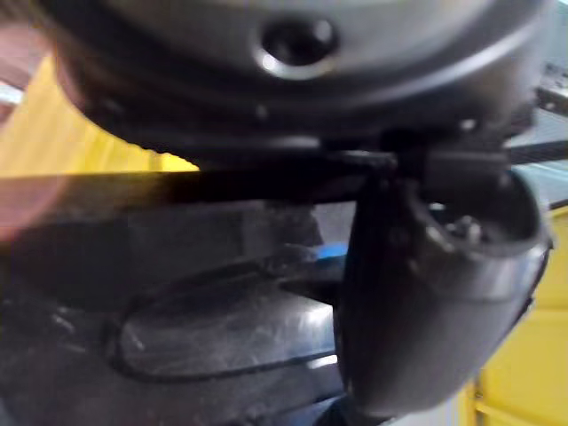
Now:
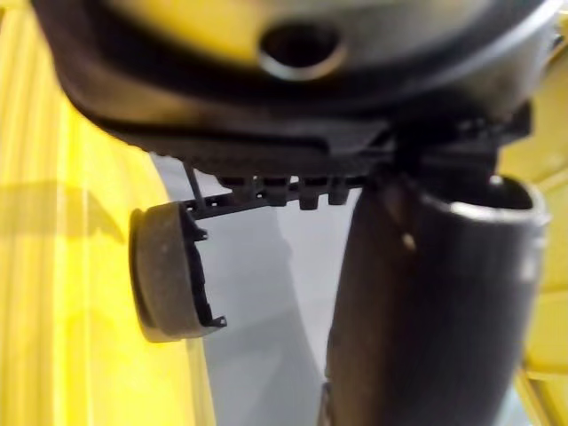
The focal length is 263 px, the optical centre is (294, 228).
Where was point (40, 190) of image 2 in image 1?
[94, 151]
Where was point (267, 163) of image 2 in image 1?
on the gripper
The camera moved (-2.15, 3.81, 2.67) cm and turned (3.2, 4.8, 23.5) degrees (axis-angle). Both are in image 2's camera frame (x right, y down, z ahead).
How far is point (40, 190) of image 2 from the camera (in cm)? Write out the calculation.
Match in image 1: (94, 151)
Lens distortion: small
Without the rotation = (94, 151) rotated by (-3.2, -4.8, -23.5) degrees = (46, 257)
Disparity in y = 257 - 190 = 67 px
Pixels from centre = 257 - 228 = 29 px
Depth = (focal length × move down - pixels from centre × move ahead) / disparity = (263 × 3.81 - 29 × 2.67) / 67 = (1002.03 - 77.43) / 67 = 924.6 / 67 = 13.8 cm
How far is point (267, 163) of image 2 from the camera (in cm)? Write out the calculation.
Match in image 1: it moves with the camera, so can't triangulate
Estimated depth ≈ 5.9 cm
